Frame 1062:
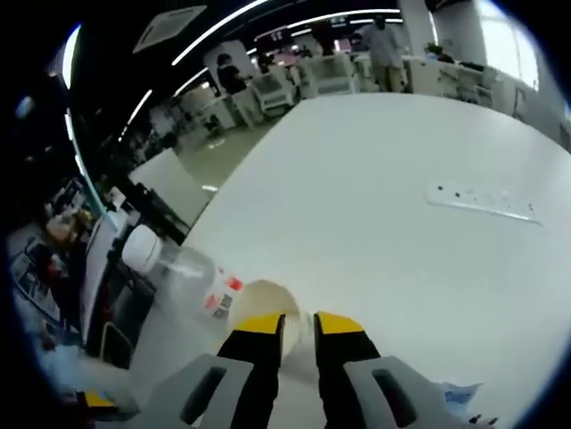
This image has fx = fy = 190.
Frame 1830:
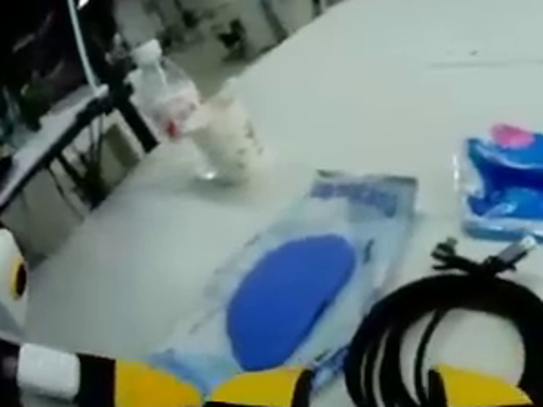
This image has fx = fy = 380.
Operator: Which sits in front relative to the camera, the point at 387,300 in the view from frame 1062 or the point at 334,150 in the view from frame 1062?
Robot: The point at 387,300 in the view from frame 1062.
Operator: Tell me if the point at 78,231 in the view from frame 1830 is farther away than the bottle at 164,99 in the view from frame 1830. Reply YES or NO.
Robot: YES.
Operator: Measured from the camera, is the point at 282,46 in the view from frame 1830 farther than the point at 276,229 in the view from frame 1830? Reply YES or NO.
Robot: YES.
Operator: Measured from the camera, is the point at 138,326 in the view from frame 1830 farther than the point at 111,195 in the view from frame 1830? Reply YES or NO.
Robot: NO.
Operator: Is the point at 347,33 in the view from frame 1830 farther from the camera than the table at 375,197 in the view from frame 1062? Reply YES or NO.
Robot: YES.
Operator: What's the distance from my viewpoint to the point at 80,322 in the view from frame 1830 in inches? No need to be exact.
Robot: 15 in.
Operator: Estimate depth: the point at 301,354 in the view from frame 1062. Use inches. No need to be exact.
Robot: 7 in.
